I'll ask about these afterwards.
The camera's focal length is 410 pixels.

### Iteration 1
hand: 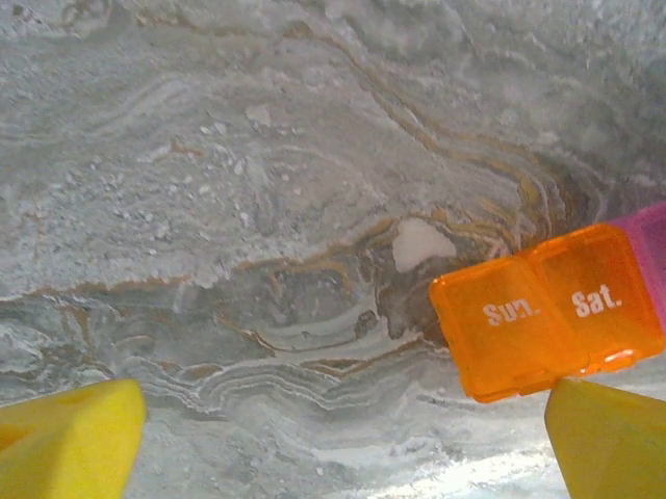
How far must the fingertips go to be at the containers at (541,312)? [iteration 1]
6.5 cm


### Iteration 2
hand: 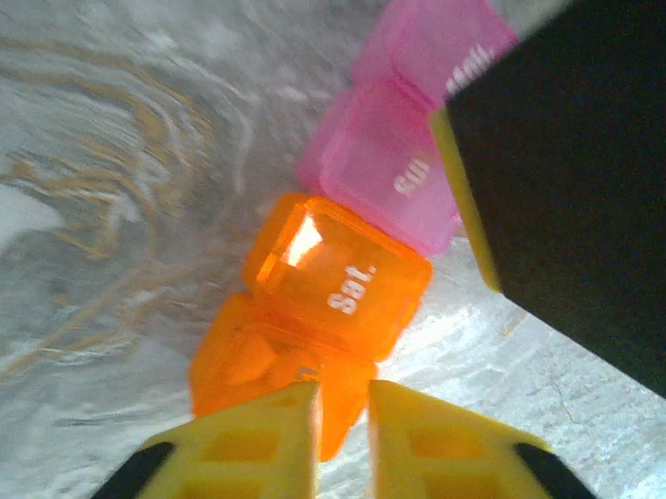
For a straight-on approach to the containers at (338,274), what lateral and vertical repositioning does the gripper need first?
left by 0.1 cm, then up by 2.7 cm

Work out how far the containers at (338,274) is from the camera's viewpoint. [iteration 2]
9.2 cm

